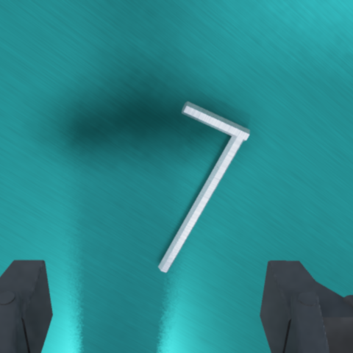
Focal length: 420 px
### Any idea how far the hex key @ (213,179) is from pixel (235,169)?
13 mm

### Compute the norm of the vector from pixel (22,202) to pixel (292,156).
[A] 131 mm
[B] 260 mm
A

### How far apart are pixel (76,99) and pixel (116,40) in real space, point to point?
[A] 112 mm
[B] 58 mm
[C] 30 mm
C

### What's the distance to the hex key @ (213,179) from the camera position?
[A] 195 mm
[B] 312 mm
A

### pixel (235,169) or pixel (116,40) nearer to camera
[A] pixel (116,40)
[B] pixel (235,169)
A

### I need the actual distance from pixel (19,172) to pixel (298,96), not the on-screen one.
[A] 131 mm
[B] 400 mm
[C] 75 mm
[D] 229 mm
A

